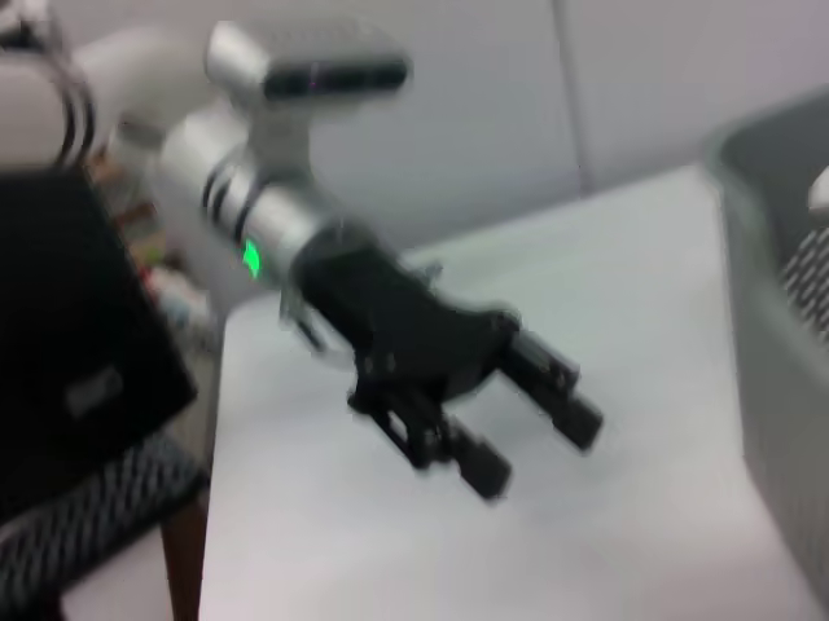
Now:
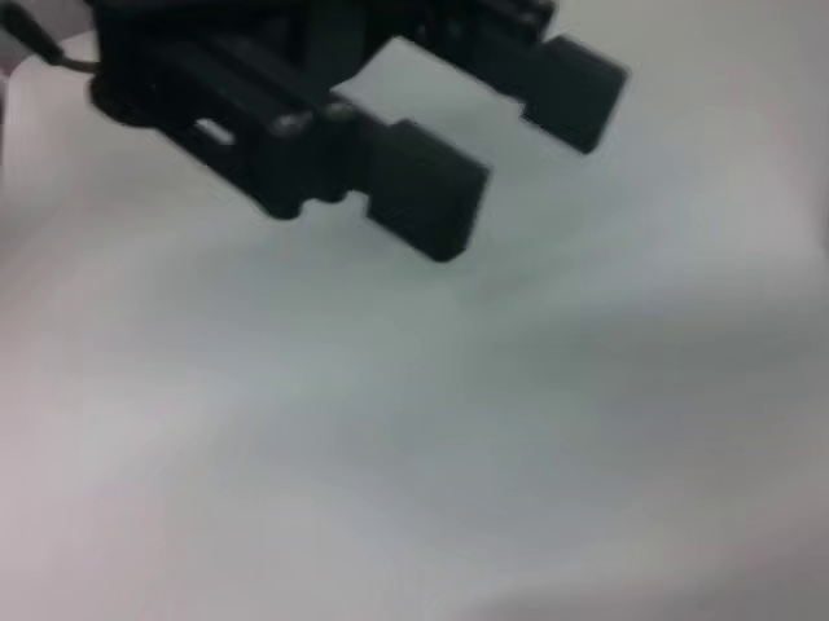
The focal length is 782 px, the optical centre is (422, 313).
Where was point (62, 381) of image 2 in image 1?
[265, 534]
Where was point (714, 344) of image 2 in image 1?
[673, 537]
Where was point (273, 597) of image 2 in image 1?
out of view
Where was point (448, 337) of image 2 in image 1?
[510, 521]
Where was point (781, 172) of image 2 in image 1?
[726, 431]
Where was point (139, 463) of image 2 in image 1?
[313, 589]
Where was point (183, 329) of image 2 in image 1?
[342, 506]
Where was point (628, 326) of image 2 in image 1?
[622, 522]
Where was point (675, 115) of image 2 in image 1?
[664, 389]
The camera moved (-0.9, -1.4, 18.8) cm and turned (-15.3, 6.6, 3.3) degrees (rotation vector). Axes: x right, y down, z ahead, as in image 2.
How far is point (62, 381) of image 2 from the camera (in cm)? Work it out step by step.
In image 1: (265, 534)
Lens distortion: small
Corrected for the turn = (265, 534) rotated by (15.3, -6.6, -3.3) degrees = (184, 334)
Disparity in x = 184 - 62 = 122 px
Pixels from centre = 184 - 422 = -238 px
Depth = (focal length * move right - pixels from centre * move ahead) / disparity = (782 * (-0.9) - (-238) * 18.8) / 122 = (-703.8 - (-4474.4)) / 122 = 3770.6 / 122 = 30.9 cm
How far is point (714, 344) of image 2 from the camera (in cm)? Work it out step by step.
In image 1: (673, 537)
Lens distortion: small
Corrected for the turn = (673, 537) rotated by (15.3, -6.6, -3.3) degrees = (575, 308)
Disparity in x = 575 - 714 = -139 px
Pixels from centre = 575 - 422 = 153 px
Depth = (focal length * move right - pixels from centre * move ahead) / disparity = (782 * (-0.9) - 153 * 18.8) / (-139) = (-703.8 - 2876.4) / (-139) = -3580.2 / (-139) = 25.8 cm
